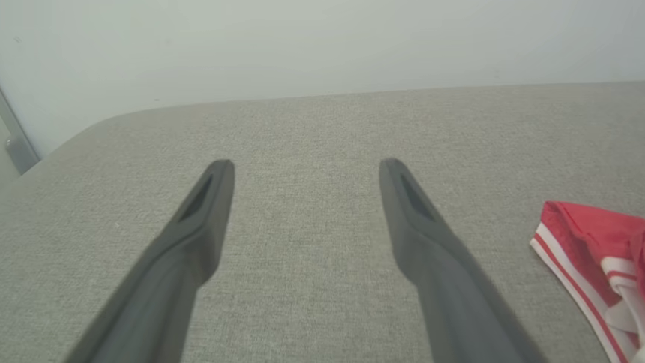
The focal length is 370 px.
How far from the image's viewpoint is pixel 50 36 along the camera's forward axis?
2.181 ft

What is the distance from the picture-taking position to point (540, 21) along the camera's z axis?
57.7 cm

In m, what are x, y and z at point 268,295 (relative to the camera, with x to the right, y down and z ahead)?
(-0.034, 0.070, 0.233)

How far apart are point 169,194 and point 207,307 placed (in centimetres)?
13.2

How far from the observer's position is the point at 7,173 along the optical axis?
787 millimetres

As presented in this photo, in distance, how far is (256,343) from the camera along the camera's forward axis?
8.32 inches

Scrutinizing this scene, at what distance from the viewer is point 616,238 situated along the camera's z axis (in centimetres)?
19.5

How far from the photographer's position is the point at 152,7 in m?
0.615

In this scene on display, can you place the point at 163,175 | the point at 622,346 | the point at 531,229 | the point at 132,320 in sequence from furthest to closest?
the point at 163,175 → the point at 531,229 → the point at 622,346 → the point at 132,320

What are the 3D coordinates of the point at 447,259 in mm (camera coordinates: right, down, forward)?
(24, 15, 73)

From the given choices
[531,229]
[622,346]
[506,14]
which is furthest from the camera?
[506,14]

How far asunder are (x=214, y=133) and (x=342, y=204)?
0.661 feet

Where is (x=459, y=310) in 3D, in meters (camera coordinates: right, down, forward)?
(0.024, 0.022, 0.066)

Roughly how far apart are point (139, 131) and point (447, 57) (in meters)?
0.507

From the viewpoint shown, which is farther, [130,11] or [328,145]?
[130,11]

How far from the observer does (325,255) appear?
0.830 ft

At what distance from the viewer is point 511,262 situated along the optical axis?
0.762 feet

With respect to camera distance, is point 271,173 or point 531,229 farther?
point 271,173

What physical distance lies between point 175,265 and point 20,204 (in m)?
0.389

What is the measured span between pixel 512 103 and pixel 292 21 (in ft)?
1.267

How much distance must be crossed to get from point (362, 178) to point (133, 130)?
0.318 meters

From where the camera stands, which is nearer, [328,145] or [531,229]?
[531,229]

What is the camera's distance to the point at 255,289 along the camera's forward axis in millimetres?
237
